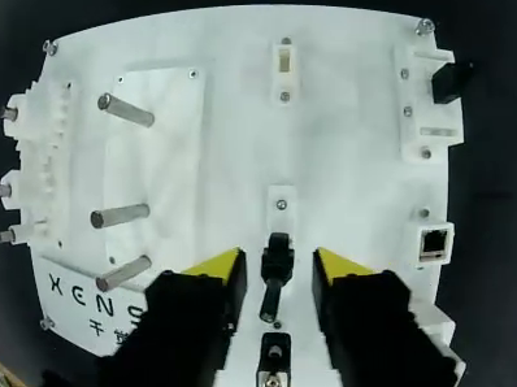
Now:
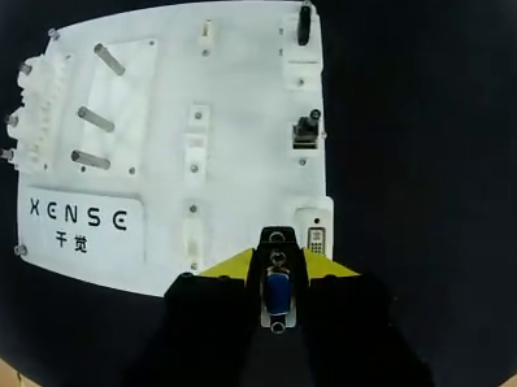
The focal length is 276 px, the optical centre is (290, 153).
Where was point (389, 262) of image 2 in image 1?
[476, 348]
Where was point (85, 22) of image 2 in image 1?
[91, 32]
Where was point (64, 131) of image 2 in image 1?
[77, 196]
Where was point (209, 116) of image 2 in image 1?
[298, 206]
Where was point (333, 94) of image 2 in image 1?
[458, 166]
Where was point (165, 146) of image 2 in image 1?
[231, 244]
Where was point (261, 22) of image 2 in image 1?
[365, 48]
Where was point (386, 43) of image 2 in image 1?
[510, 88]
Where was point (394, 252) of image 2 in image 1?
[484, 338]
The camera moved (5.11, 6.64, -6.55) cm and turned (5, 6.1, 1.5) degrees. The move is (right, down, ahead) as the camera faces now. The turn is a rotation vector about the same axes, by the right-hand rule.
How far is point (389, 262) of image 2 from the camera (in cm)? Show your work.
Same point in image 1: (476, 348)
Lens distortion: too large to triangulate
Estimated depth ≈ 19.5 cm
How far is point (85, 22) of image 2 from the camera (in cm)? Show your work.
Same point in image 1: (91, 32)
Lens distortion: too large to triangulate
Estimated depth ≈ 21.2 cm
